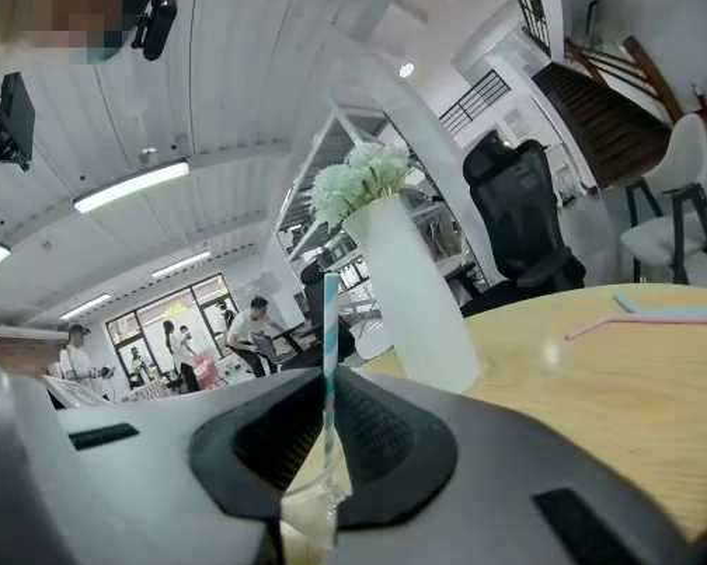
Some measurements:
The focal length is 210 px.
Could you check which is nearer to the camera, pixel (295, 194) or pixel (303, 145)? pixel (295, 194)
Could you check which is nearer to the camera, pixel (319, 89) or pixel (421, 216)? pixel (421, 216)
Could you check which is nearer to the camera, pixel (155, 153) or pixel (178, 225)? pixel (155, 153)
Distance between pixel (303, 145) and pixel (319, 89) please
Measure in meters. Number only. 0.8
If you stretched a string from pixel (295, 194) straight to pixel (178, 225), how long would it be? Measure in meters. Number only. 2.4
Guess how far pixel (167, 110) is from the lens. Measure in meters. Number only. 1.1
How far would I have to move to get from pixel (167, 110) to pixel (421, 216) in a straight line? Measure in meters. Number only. 2.3
